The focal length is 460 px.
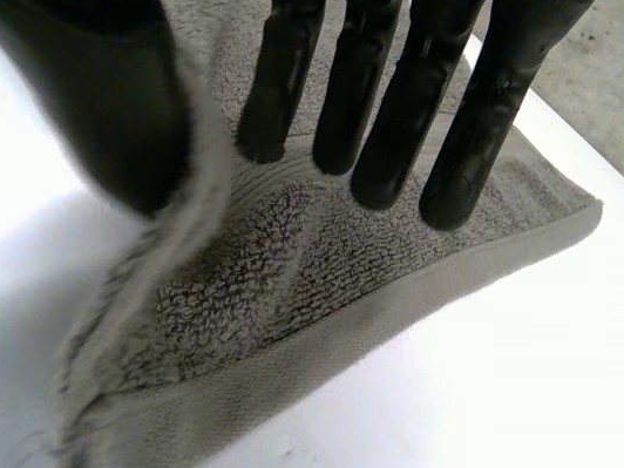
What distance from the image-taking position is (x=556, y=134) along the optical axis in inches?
20.15

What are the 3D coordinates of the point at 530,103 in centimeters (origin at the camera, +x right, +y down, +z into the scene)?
(25.3, -15.1, 53.5)

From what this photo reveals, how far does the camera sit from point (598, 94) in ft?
1.716

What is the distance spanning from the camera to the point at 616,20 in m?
0.492

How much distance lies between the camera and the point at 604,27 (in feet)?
1.641

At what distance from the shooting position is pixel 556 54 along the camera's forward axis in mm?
535

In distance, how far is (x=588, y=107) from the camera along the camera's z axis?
0.533 metres

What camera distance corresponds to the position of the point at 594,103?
0.529m

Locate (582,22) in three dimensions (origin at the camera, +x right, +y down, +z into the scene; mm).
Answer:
(300, -235, 510)

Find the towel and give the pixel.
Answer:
(318, 286)

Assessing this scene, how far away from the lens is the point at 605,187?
48.0 centimetres
